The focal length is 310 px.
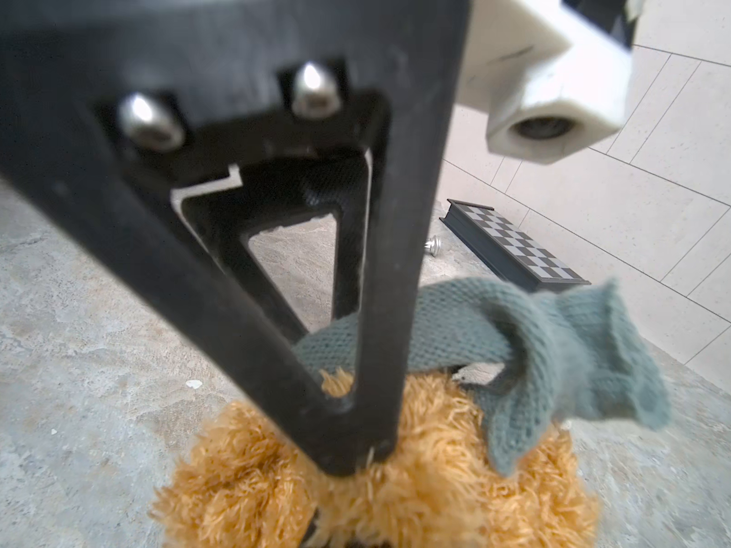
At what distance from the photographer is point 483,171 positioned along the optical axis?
0.67 metres

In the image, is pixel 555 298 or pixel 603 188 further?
pixel 603 188

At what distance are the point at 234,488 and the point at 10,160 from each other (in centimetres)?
8.4

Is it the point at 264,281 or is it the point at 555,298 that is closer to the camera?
the point at 555,298

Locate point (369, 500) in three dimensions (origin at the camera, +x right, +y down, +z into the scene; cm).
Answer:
(0.1, 4.4, 6.2)

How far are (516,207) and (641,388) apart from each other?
0.62 metres

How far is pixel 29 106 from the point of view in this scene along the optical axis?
1.51 inches

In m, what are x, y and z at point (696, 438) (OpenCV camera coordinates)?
(0.361, 0.167, 0.312)

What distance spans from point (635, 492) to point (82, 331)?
440 millimetres

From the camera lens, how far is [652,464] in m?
0.26

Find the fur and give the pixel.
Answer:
(429, 498)

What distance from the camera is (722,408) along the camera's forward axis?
372 mm

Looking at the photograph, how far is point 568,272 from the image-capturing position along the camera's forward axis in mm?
478

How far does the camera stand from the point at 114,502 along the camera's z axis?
0.15 m

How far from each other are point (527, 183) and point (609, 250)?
184 millimetres

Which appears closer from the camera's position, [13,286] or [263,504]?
[263,504]

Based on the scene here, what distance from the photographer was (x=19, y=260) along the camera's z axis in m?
0.25

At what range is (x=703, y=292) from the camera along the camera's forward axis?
441 mm
